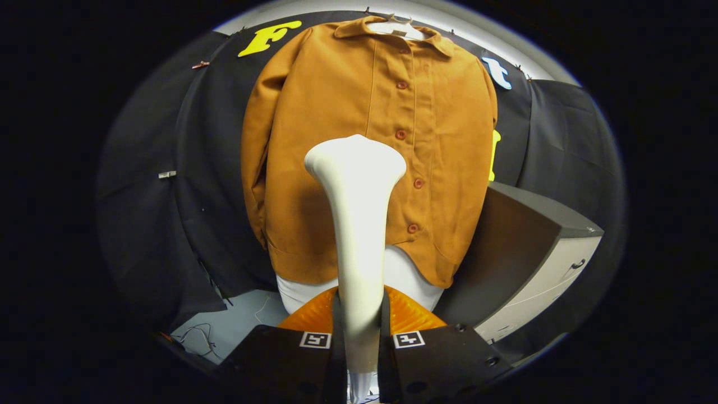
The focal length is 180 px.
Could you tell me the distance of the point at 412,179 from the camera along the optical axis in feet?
0.83

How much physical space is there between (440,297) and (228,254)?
1.02 metres

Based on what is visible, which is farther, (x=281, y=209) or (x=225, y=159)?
(x=225, y=159)

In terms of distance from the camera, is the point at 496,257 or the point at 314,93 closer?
the point at 314,93

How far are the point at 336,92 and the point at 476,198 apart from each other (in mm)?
284

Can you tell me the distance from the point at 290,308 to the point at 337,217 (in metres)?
0.32

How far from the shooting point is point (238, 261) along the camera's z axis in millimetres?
825

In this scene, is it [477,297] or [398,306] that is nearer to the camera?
[398,306]

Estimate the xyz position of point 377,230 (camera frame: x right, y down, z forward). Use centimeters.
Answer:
(1.0, 1.6, 12.4)

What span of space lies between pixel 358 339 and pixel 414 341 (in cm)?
6.5

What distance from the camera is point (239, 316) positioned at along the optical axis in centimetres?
88.1

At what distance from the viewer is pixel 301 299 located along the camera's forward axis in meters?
0.30

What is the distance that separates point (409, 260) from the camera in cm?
29.1

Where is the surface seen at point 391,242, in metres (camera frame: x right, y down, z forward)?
(0.043, 0.058, 0.277)

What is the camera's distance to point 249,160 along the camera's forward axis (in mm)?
233

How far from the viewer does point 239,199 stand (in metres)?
0.63

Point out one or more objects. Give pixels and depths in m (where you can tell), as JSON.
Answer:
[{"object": "grey cabinet", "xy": [533, 252]}, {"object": "plain rust-orange jacket", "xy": [348, 97], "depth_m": 0.212}, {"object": "white garment steamer", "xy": [359, 224], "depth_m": 0.120}]

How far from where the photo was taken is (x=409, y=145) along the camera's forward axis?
0.783 ft
